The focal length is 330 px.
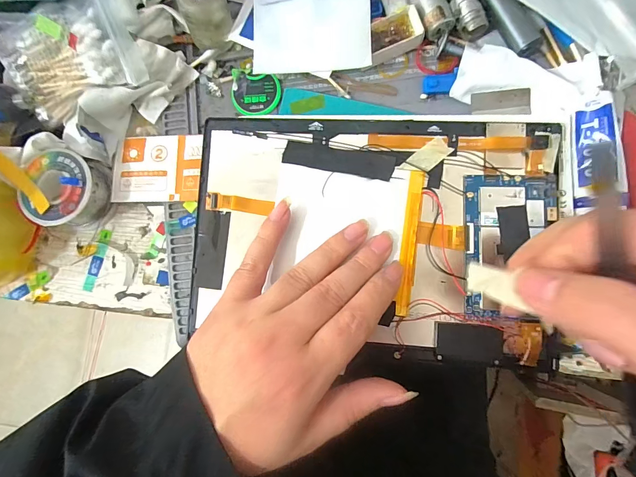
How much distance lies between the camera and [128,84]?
0.749 feet

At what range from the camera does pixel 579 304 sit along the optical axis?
117 millimetres

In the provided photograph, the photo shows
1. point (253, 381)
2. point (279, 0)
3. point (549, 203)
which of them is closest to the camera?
point (253, 381)

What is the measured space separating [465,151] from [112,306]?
0.275 meters

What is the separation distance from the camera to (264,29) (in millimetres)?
235

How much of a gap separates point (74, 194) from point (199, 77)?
0.124m

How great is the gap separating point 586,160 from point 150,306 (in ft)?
1.042

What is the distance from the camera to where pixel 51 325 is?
3.401ft

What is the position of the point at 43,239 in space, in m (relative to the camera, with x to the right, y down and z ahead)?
(-0.214, 0.001, 0.255)

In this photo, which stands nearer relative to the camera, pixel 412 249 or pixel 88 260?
pixel 412 249

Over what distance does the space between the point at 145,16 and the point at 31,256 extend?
0.661 feet

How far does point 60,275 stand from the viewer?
25.2 centimetres

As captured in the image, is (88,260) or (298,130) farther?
(88,260)

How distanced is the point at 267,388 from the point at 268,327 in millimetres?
29

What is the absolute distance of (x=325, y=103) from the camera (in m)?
0.238

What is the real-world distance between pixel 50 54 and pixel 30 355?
1136 mm

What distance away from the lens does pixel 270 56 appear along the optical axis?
23.3cm

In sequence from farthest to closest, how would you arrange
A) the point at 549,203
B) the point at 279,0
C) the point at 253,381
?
the point at 279,0, the point at 549,203, the point at 253,381

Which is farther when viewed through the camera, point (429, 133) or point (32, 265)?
point (32, 265)

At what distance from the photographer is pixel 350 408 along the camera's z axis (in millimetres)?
177

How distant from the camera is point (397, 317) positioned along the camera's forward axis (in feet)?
0.697

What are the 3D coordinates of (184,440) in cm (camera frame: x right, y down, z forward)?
(-6.3, 9.6, 15.5)

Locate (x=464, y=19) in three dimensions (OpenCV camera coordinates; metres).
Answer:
(0.101, -0.151, 0.225)
